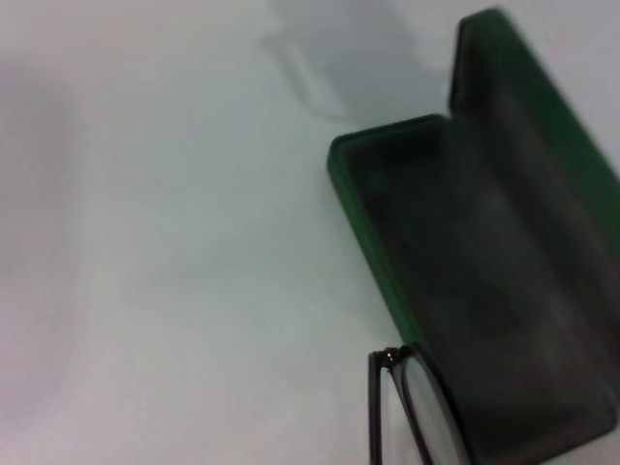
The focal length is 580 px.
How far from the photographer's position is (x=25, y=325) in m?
0.235

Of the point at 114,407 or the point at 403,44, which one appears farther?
the point at 403,44

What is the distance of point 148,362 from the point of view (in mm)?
235

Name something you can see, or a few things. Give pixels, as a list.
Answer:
- glasses [412, 418]

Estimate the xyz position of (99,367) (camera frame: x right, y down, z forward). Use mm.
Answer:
(-85, 52, 232)

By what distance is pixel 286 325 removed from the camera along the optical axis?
24.9cm

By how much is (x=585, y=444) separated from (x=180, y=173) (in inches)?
8.13

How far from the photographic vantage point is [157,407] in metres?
0.229

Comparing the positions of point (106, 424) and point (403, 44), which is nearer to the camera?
point (106, 424)

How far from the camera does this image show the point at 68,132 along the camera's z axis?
10.64 inches

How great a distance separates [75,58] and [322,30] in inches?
4.93

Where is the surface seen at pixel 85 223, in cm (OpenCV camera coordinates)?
(-9.9, -0.5, 25.4)

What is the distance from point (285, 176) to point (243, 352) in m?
0.085

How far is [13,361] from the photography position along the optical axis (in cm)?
22.8

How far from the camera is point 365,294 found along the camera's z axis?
0.853 ft

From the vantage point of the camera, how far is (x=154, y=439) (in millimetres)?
224
